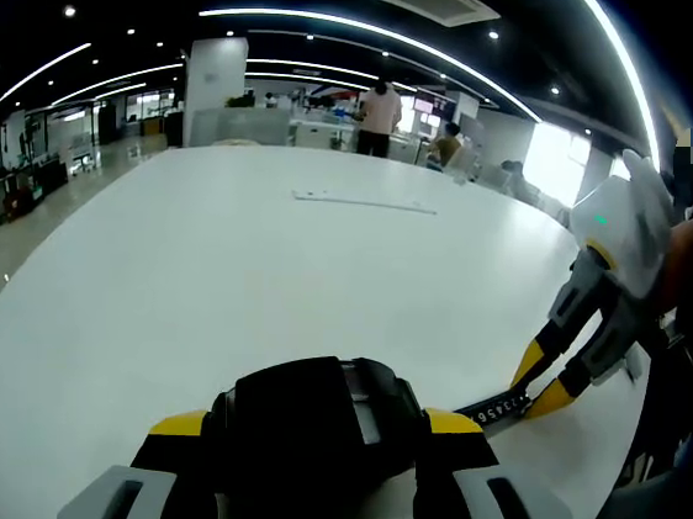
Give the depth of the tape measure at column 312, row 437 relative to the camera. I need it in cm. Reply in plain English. It's about 5.8 centimetres away.
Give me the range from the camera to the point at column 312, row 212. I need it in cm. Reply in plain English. Its depth is about 39.4 centimetres.
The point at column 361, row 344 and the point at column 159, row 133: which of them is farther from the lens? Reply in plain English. The more distant is the point at column 159, row 133.
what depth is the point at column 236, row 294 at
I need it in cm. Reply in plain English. Depth: 21.4 centimetres.
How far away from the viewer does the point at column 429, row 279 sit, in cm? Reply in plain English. Estimated at 29.8 centimetres.
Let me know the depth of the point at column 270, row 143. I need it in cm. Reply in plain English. Estimated at 100.2 centimetres.
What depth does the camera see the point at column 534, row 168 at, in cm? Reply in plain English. The camera is 441.5 centimetres from the point at column 534, row 168.
